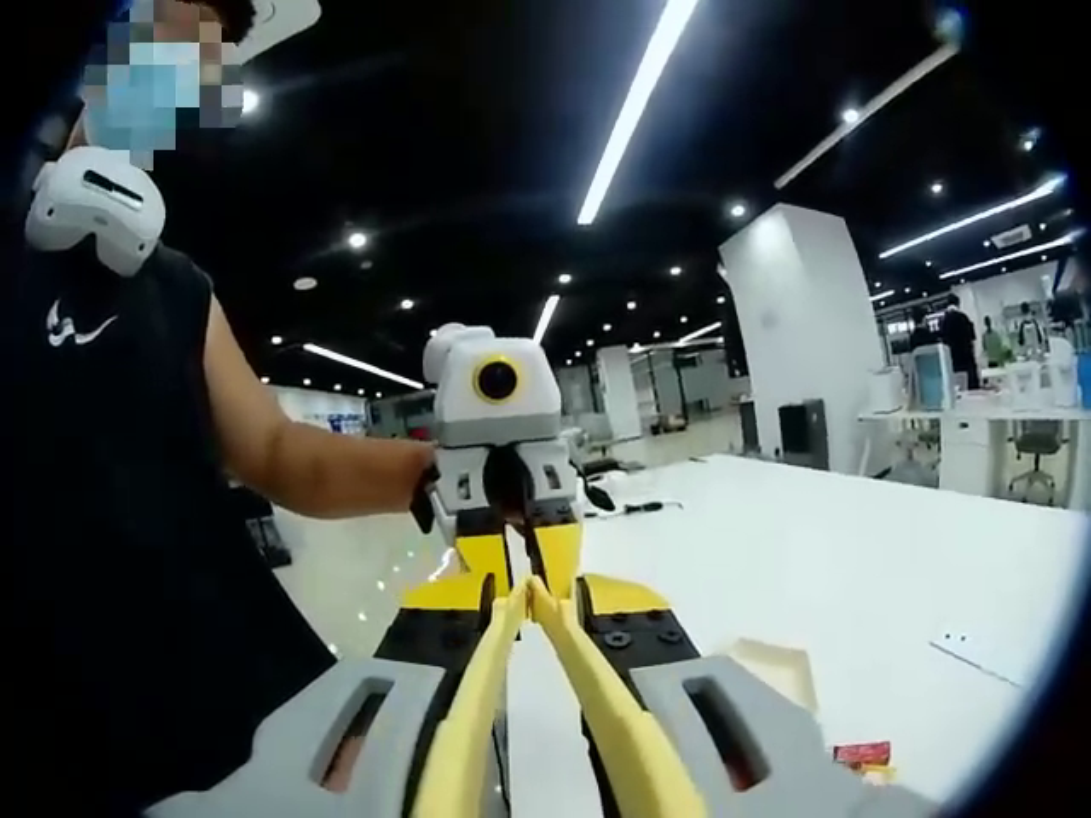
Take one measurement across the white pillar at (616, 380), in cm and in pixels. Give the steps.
Real size: about 144.3 cm
Endpoints: (610, 348), (628, 438)
Size in the image = sqrt((628 - 610)^2 + (438 - 348)^2) = 92 px
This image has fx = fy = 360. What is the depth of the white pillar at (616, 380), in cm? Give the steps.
Distance = focal length * real size / size in the image = 360 * 144.3 / 92 = 564.7 cm
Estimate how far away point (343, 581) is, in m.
2.687
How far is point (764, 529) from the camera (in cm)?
78.2
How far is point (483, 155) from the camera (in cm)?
189.9
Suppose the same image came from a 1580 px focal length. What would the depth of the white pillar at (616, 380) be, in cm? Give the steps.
Distance = focal length * real size / size in the image = 1580 * 144.3 / 92 = 2478.2 cm
